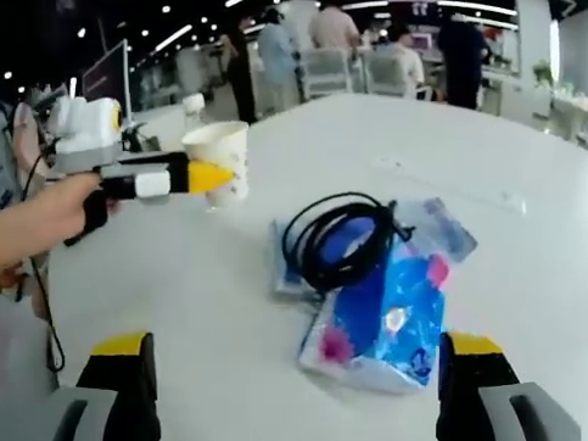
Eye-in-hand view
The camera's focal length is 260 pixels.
I'd like the distance from the camera to the spot at pixel x=368, y=408. Use centimetres. Digits only.
14.3
How far would I have to move to get from the blue plastic packet @ x=387, y=327 to the spot at pixel x=258, y=240 in a straight line? Use centimetres. Digits only.
19.5
Give me the direct distance from the spot at pixel x=368, y=408 to the spot at pixel x=228, y=428. Use centimetres. Digits only.
10.4
Which sits in front relative to the camera, the spot at pixel x=441, y=292 or the blue plastic packet @ x=387, y=327?
blue plastic packet @ x=387, y=327
I'm trying to figure out if the spot at pixel x=258, y=240 or the spot at pixel x=127, y=240 is closer to the camera. Which?
spot at pixel x=258, y=240
What's the difference between how far the spot at pixel x=380, y=256 is and how far the spot at pixel x=228, y=428 is from the camera? Use centimetres. Digits only.
6.1
